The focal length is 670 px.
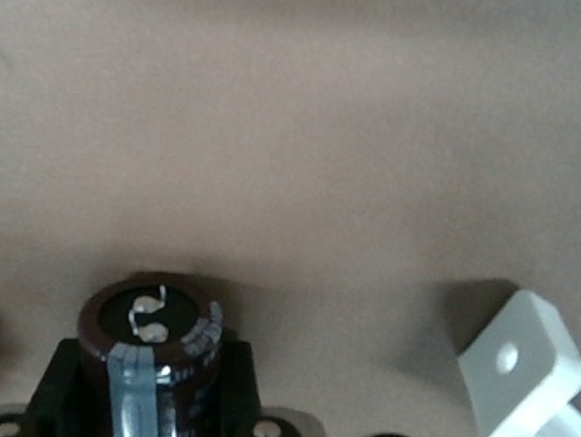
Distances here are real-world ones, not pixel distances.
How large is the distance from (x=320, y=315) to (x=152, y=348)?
4.4 cm

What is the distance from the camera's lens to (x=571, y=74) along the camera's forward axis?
0.133 meters

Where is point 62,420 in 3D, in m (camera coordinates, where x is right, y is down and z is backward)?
(-0.044, 0.039, -0.129)

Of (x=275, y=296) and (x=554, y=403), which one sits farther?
(x=275, y=296)

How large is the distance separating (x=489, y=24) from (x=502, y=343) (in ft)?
0.216

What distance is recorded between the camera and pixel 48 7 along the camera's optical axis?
12.5 centimetres

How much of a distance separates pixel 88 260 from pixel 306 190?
0.175 feet

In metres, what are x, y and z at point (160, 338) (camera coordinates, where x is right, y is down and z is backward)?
(-0.026, 0.024, -0.135)

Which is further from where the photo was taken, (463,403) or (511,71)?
(463,403)

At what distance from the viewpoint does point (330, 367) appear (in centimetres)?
16.5

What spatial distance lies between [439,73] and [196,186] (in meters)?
0.055

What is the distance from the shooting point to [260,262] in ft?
0.499

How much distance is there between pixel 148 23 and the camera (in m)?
0.127

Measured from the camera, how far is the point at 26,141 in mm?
138

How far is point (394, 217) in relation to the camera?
0.147 metres

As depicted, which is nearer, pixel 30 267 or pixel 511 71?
pixel 511 71

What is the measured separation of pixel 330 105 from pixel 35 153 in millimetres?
64

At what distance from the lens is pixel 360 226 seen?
0.148 m

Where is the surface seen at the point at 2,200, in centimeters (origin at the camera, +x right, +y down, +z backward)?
(-6.5, -0.4, -14.5)

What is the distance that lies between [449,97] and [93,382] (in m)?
0.091

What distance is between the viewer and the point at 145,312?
0.142 metres
